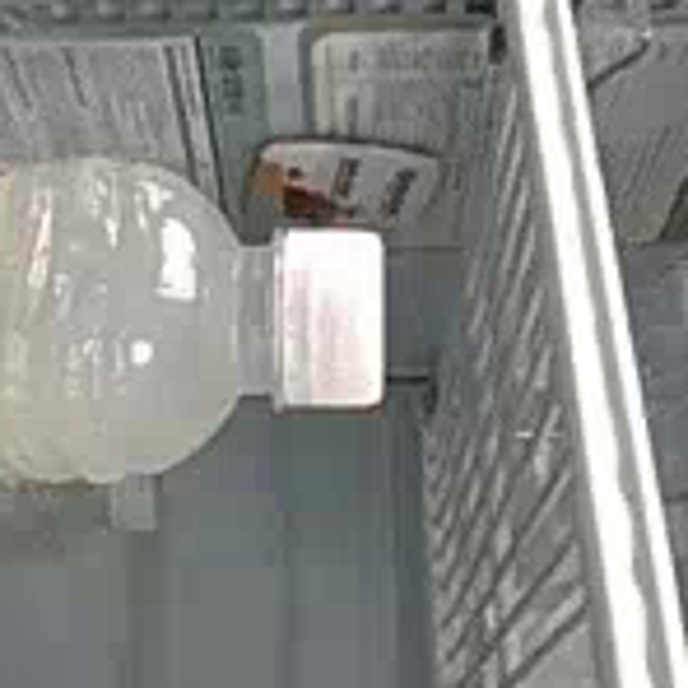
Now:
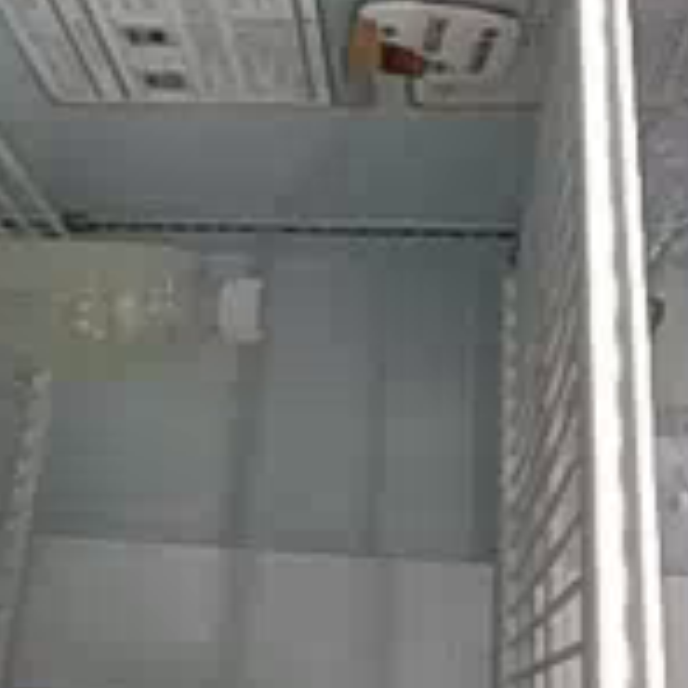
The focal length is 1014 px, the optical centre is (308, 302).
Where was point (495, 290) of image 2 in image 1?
[412, 441]
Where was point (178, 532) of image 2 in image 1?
out of view
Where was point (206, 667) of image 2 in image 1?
out of view
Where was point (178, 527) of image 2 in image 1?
out of view
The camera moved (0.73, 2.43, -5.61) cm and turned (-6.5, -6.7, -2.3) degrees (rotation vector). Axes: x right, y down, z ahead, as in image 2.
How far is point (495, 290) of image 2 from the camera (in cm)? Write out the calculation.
Match in image 1: (412, 441)
Lens distortion: small
Corrected for the turn = (412, 441) rotated by (6.5, 6.7, 2.3) degrees = (529, 333)
Shift in y = 333 - 290 = 43 px
Pixels from centre = 333 - 302 = 31 px
Depth = (focal length × move down - pixels from centre × move ahead) / shift = (1014 × 2.43 - 31 × (-5.61)) / 43 = (2464.02 - (-173.91)) / 43 = 2637.93 / 43 = 61.3 cm
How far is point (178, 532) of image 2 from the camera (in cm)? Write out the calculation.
Match in image 1: out of view, so can't triangulate
Depth ≈ 58.8 cm
